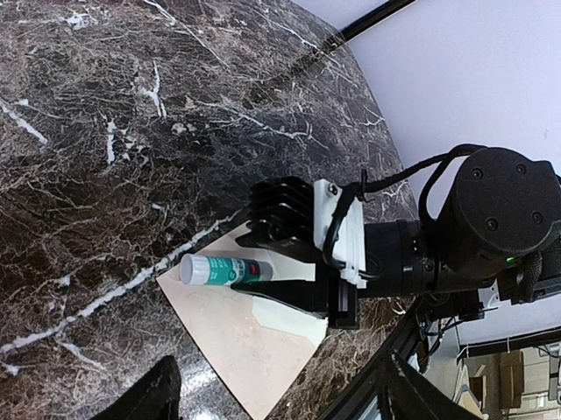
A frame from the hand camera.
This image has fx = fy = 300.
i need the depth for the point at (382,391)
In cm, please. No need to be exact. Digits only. 8
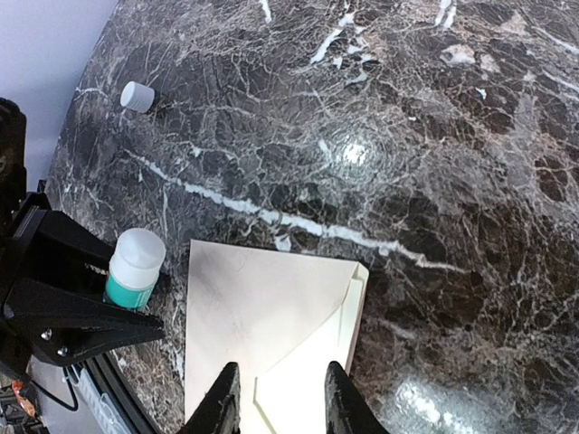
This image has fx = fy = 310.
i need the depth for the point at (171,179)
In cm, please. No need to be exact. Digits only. 21
